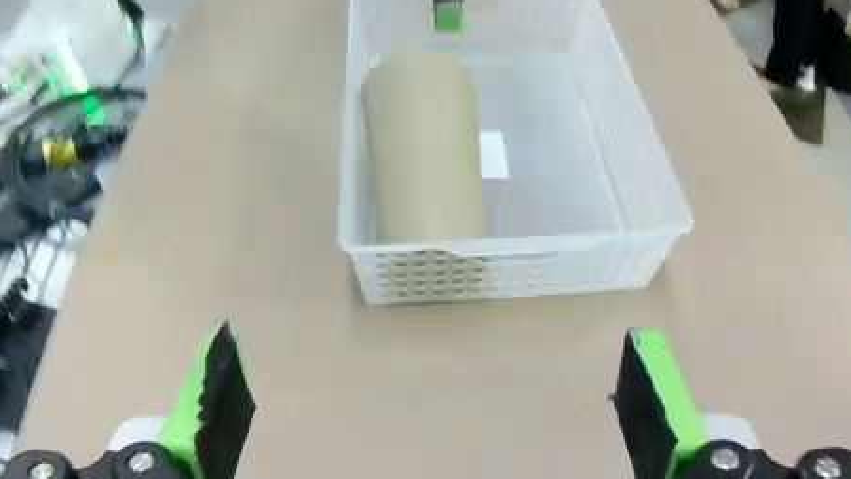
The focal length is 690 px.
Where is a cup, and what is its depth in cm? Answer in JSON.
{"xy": [422, 147], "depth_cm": 44.0}
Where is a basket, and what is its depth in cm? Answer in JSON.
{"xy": [517, 267], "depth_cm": 41.4}
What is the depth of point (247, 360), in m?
0.409
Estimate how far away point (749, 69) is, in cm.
63.8
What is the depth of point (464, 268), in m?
0.412
